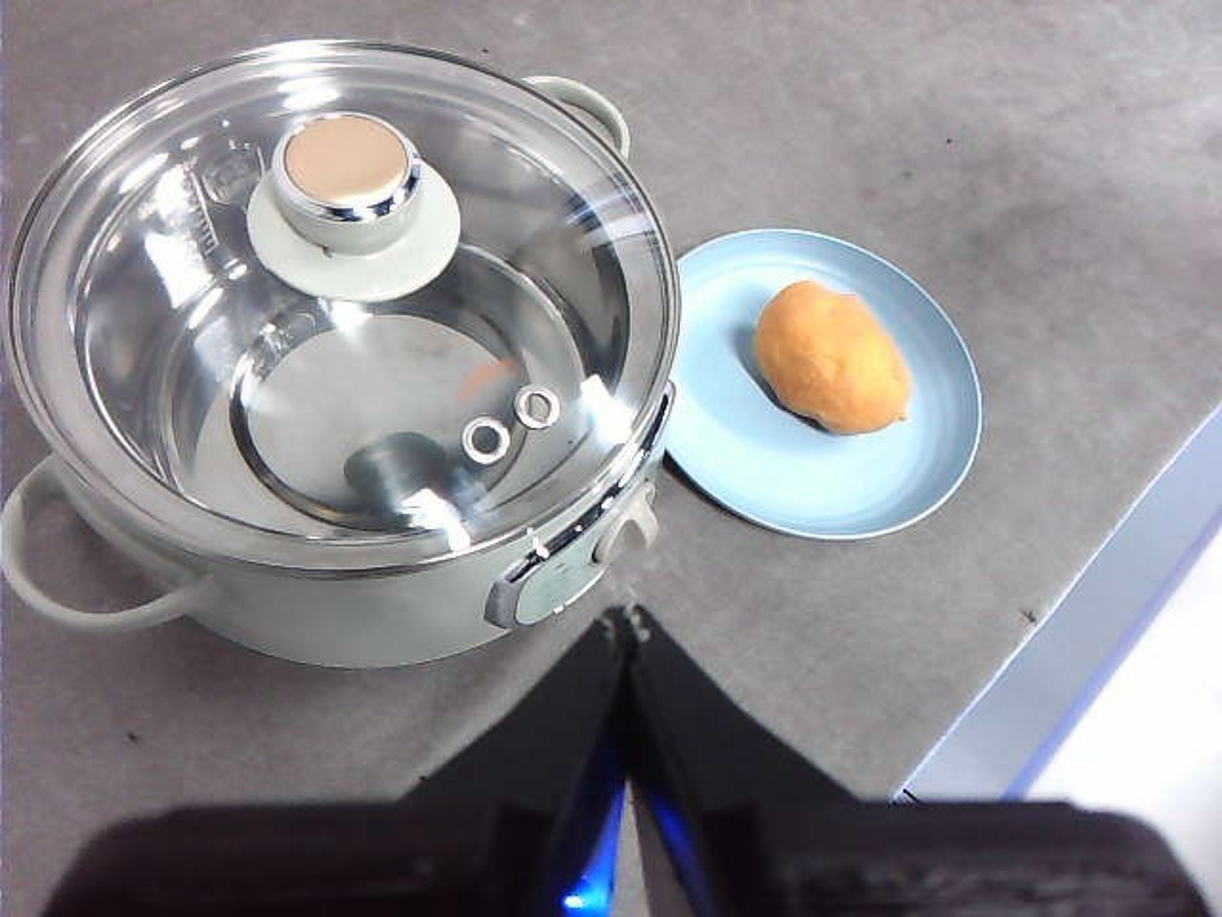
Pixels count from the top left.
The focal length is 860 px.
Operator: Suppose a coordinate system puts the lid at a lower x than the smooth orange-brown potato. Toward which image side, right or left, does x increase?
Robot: Right.
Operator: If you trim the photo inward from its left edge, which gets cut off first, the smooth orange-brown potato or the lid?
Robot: The lid.
